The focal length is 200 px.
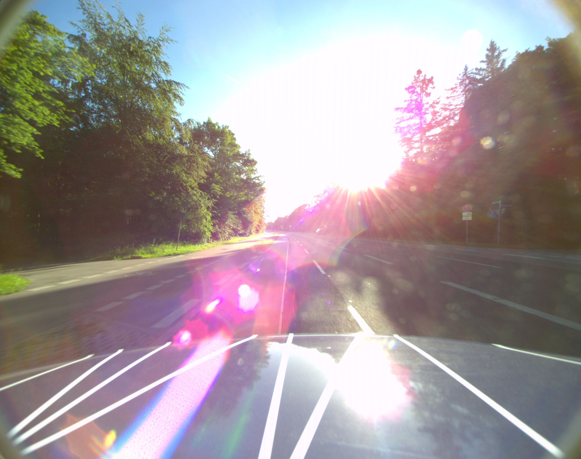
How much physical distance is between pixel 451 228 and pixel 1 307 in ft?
89.6

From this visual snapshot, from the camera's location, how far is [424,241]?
22.3m

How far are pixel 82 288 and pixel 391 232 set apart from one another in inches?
1374

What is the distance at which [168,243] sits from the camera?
16500 millimetres

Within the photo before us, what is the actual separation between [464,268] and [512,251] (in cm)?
993

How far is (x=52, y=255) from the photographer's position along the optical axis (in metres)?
13.8

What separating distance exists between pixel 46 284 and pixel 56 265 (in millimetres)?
6096

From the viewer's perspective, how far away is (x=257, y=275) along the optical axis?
7.72 m

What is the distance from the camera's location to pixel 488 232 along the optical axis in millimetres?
18157

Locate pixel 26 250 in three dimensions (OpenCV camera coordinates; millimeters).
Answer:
(-16605, 1164, 12791)

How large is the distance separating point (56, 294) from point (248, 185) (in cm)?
3496

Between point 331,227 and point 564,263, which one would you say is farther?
point 331,227

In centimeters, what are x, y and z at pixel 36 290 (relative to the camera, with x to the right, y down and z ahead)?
(-743, 170, 595)

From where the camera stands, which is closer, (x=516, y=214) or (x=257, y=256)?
(x=257, y=256)

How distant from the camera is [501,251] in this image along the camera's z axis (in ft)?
42.7

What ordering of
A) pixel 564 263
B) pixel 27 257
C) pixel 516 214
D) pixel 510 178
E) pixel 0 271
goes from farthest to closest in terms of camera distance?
pixel 516 214 > pixel 510 178 > pixel 27 257 > pixel 0 271 > pixel 564 263

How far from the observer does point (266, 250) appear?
1682 cm

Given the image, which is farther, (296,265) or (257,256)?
(257,256)

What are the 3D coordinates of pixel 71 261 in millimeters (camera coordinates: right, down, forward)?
(-12369, 1685, 11442)

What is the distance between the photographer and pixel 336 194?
189 ft

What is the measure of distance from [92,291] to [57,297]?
0.64 metres

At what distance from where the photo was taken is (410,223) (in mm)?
25104

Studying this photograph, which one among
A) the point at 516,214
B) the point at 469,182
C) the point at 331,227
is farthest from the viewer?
the point at 331,227
